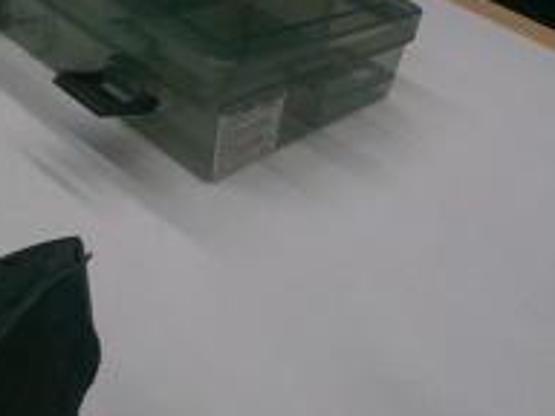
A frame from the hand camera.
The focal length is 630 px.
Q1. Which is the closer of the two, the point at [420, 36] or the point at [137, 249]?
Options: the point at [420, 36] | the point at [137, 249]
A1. the point at [137, 249]

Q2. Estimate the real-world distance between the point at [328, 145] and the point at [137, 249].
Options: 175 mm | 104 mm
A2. 104 mm

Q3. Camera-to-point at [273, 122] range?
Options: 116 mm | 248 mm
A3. 248 mm

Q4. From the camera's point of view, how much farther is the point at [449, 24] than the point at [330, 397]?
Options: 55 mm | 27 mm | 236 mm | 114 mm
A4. 236 mm

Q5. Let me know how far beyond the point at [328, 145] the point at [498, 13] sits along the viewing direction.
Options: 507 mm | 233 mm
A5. 233 mm

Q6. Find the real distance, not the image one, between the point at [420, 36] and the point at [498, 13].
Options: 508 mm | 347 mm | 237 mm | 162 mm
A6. 162 mm

